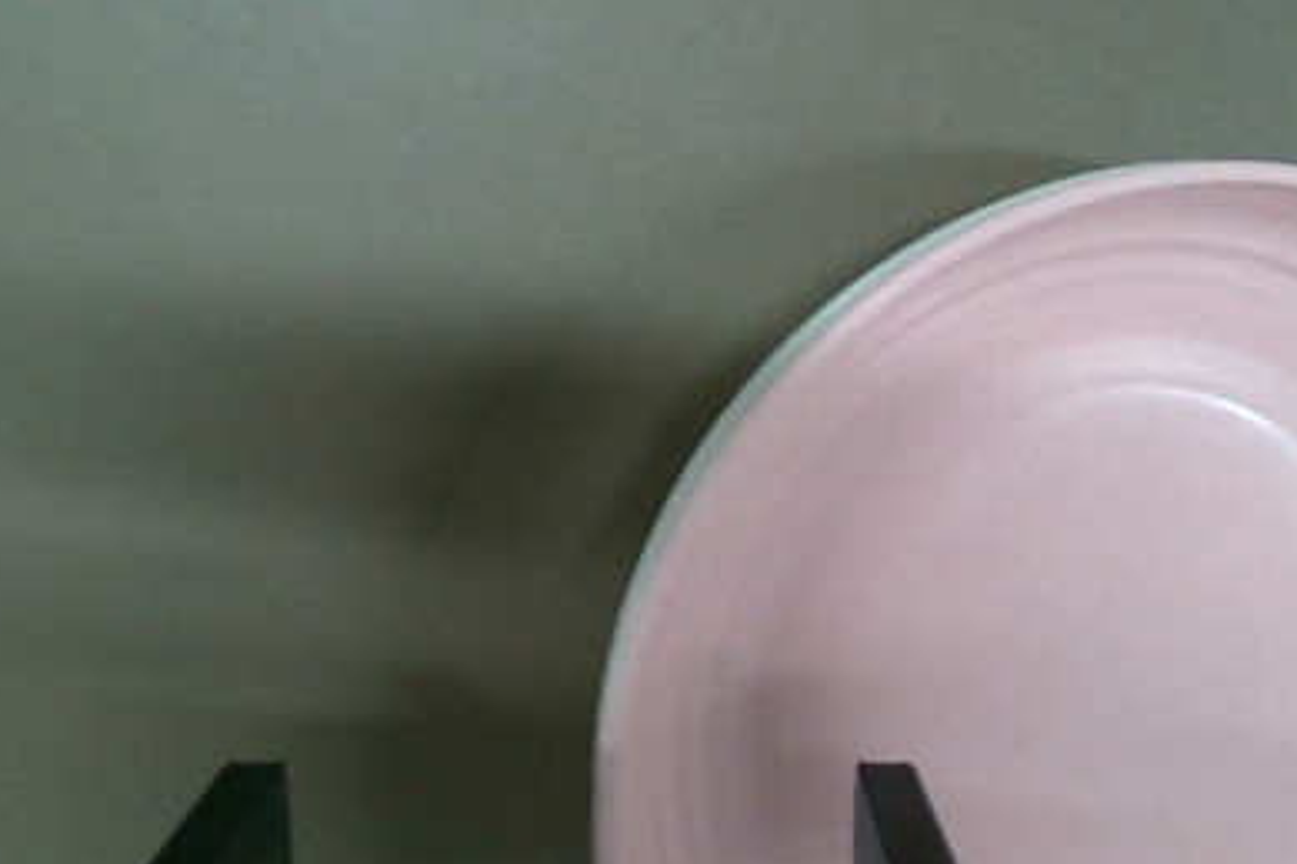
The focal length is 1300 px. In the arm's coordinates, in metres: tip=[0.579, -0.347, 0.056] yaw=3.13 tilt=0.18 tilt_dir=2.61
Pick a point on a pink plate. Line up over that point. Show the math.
Pink plate: at (1198, 512)
Spot straight below the gripper: (534, 625)
Error right in the picture ≈ 0.120 m
Error up in the picture ≈ 0.014 m
Picture right, in the arm's axes = (cos(yaw), sin(yaw)) = (cos(3.13), sin(3.13)) = (-1.000, 0.012)
Picture up, in the arm's axes = (-sin(yaw), cos(yaw)) = (-0.012, -1.000)
Move = error right · picture right + error up · picture up = 0.120 · (-1.000, 0.012) + 0.014 · (-0.012, -1.000) = (-0.120, -0.013) m
New position = tip + move = (0.579, -0.347) + (-0.120, -0.013) = (0.459, -0.360) m
Distance to move = √((-0.120)² + (-0.013)²) = 0.121 m
Already lined up (within 0.02 m)? 0.121 ≥ 0.02, so no
